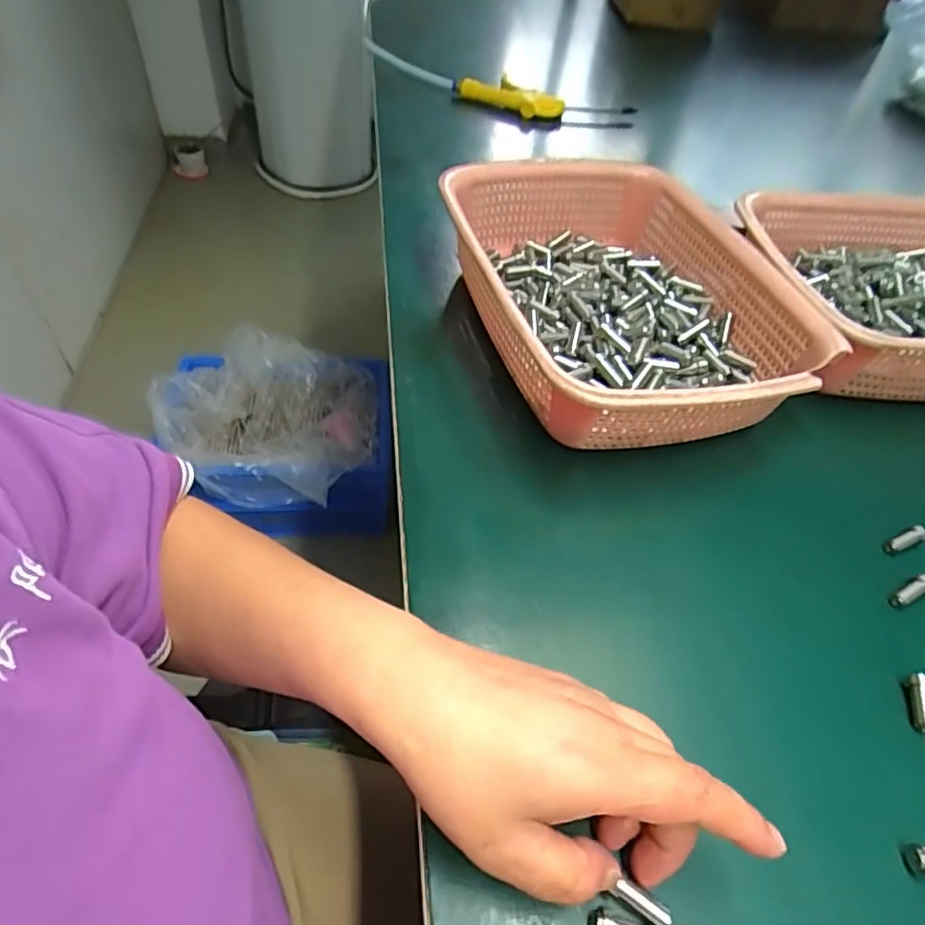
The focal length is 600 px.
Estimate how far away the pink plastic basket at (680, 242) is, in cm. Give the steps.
Opposite edges: (492, 343), (849, 343)
Actual span across the line of sight: about 26.9 cm
Span in pixels = 849 - 492 = 357 px
Distance from the camera = focal length * actual span / span in pixels = 600 * 26.9 / 357 = 45.2 cm
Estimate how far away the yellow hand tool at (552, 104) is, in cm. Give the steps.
Opposite edges: (461, 79), (627, 116)
Actual span across the line of sight: about 22.0 cm
Span in pixels = sqrt((627 - 461)^2 + (116 - 79)^2) = 170 px
Distance from the camera = focal length * actual span / span in pixels = 600 * 22.0 / 170 = 77.6 cm
